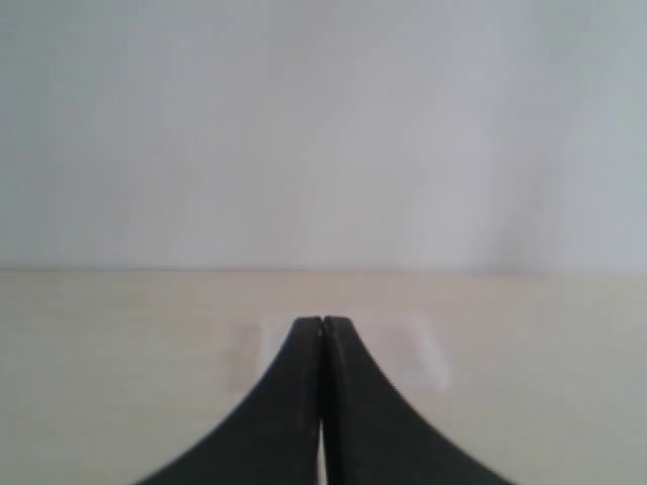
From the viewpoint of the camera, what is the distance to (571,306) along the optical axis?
2.233 ft

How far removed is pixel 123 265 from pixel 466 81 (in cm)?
52.5

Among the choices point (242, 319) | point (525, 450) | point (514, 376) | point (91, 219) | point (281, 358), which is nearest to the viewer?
point (281, 358)

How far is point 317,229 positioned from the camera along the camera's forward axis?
71.2 centimetres

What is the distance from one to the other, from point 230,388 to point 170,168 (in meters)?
0.309

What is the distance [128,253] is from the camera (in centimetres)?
68.8

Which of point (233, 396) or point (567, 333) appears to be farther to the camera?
point (567, 333)

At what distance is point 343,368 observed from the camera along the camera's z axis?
0.091 m

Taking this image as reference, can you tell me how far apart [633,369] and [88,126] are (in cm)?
69.6

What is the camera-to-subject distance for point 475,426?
455 mm

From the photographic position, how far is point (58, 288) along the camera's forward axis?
636 millimetres

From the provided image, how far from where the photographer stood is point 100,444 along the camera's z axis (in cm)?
39.8

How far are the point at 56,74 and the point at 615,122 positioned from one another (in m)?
0.719

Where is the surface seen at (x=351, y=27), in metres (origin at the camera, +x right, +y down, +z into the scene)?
(0.036, -0.237, 0.616)

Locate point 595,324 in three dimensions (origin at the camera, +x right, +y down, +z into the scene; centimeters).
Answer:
(34.9, 13.4, 64.0)

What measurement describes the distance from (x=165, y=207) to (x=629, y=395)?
582 mm

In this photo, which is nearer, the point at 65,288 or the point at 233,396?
the point at 233,396

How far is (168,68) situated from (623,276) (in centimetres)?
72.3

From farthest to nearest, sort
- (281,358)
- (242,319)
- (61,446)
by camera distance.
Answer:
(242,319) > (61,446) > (281,358)

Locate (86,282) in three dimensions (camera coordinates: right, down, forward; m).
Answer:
(-0.308, 0.082, 0.656)

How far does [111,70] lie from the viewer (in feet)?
1.972

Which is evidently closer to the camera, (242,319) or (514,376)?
(514,376)

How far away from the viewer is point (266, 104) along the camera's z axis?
2.088ft
